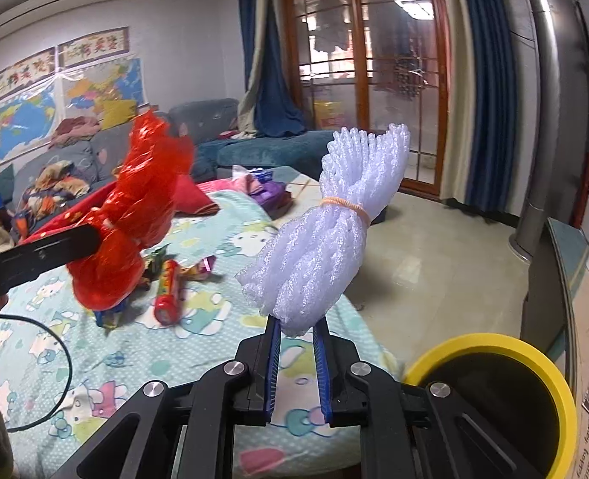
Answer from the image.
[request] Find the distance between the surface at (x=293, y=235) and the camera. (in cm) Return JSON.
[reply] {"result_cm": 12.1}
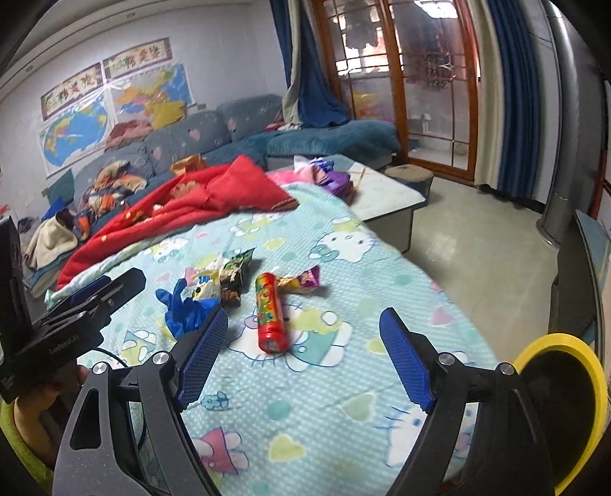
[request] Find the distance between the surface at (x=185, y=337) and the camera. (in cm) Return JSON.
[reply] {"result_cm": 8.6}
